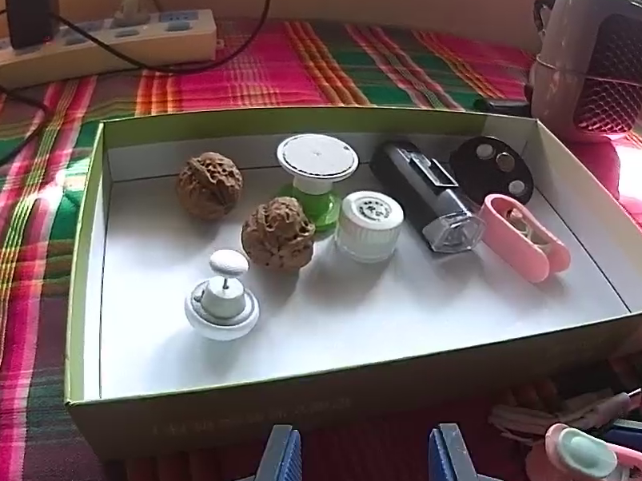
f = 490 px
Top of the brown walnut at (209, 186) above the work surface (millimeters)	27
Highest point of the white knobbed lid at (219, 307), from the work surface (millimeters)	34
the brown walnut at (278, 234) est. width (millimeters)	28
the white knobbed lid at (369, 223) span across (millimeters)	26
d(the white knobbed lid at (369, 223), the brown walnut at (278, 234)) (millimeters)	39
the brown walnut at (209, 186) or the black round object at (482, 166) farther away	black round object
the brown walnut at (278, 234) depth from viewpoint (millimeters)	176
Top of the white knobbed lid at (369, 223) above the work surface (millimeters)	21
